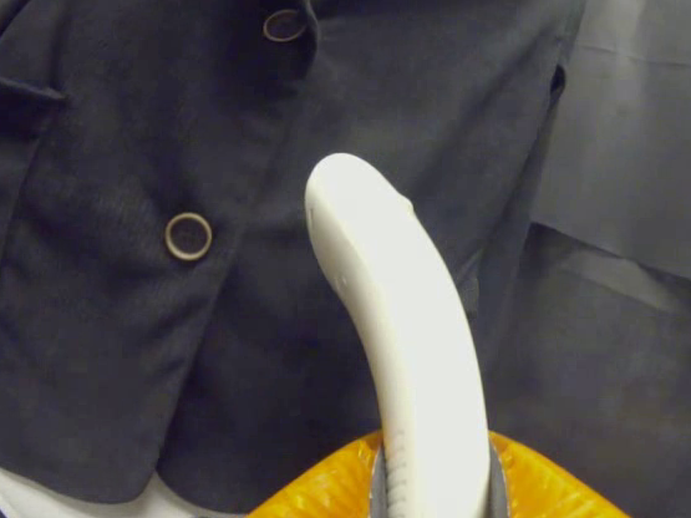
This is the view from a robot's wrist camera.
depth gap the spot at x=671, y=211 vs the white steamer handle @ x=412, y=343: 0.204 metres.
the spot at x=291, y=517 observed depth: 0.080 metres.
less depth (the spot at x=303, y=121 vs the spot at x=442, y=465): The spot at x=442, y=465.
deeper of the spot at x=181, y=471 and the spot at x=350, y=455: The spot at x=181, y=471.
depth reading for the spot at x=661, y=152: 0.339 metres.
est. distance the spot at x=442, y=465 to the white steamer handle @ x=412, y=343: 0.042 metres.
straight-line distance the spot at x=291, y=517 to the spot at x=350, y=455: 0.038 metres.
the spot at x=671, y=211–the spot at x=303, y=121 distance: 0.387 metres.
